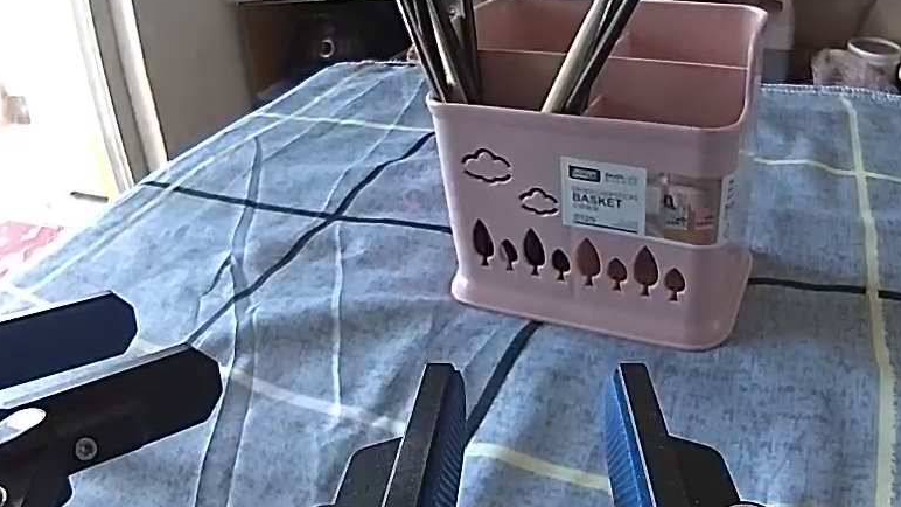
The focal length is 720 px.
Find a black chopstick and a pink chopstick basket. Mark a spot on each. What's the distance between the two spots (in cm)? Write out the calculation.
Black chopstick: pixel (465, 0), depth ≈ 35.0 cm
Pink chopstick basket: pixel (607, 216), depth ≈ 31.8 cm
Offset in the image plane ≈ 12.7 cm
Depth offset = 35.0 - 31.8 = 3.2 cm
Straight-line distance = √(offset in the image plane² + depth offset²) = √(12.7² + 3.2²) = 13.1 cm
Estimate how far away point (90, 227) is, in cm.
47.1
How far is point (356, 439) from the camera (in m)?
0.283
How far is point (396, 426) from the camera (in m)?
0.291
